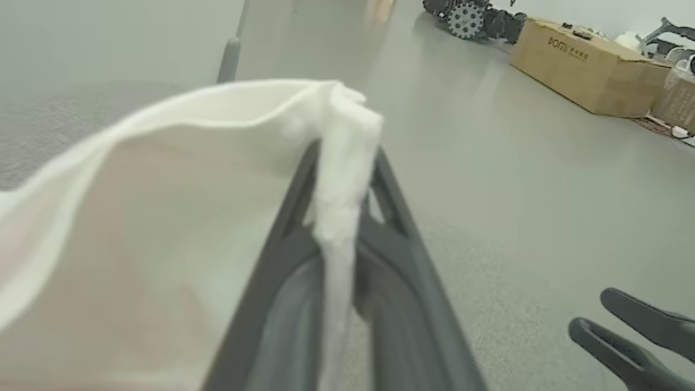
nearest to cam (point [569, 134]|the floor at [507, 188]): the floor at [507, 188]
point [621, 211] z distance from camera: 5 ft
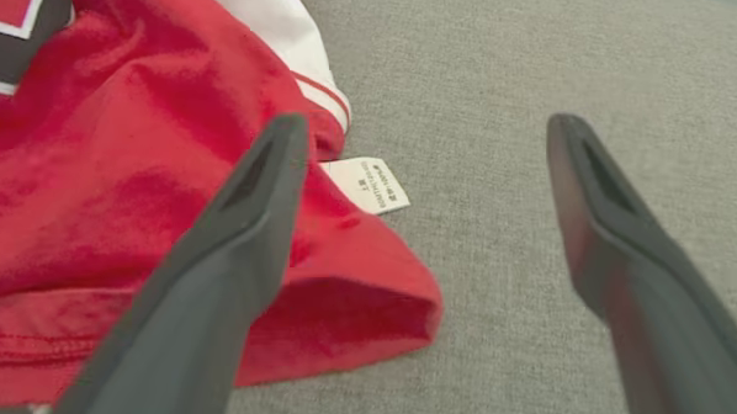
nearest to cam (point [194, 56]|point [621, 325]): point [621, 325]
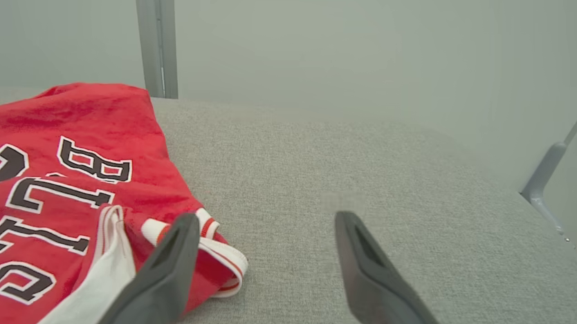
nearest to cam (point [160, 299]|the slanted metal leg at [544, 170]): point [160, 299]
